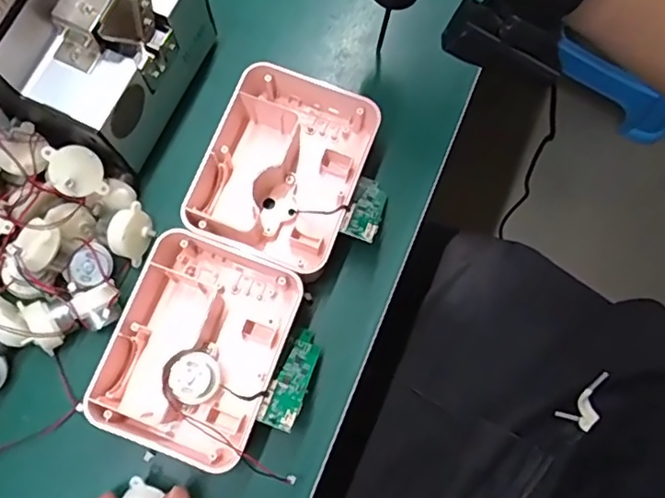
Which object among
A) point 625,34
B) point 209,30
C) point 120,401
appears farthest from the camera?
point 209,30

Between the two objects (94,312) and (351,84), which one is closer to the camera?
(94,312)

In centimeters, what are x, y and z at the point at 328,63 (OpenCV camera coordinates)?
(-0.3, -14.0, 43.8)

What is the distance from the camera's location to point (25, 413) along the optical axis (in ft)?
1.227

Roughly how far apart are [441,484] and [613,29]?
1.121 ft

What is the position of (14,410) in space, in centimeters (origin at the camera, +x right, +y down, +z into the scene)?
(-20.8, 10.5, 37.4)

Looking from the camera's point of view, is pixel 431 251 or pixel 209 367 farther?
pixel 431 251

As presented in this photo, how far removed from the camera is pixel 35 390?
37.9cm

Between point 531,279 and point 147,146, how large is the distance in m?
0.364

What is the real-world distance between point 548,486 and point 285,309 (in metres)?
0.252

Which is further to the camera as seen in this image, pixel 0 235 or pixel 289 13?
pixel 289 13

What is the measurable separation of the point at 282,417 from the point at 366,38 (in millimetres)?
284

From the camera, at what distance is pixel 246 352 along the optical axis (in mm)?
386

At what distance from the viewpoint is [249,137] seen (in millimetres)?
425

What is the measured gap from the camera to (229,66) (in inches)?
17.09

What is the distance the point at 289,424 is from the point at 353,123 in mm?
212

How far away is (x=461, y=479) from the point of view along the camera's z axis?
1.491ft

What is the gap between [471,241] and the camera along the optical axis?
0.583 metres

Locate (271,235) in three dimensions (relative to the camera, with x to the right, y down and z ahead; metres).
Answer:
(-0.042, -0.009, 0.397)

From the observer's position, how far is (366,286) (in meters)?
0.403

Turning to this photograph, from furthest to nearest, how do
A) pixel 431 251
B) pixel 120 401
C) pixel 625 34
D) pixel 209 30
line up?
pixel 431 251 → pixel 209 30 → pixel 120 401 → pixel 625 34

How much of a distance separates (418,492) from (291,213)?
24.3 cm

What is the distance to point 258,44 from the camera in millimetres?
435
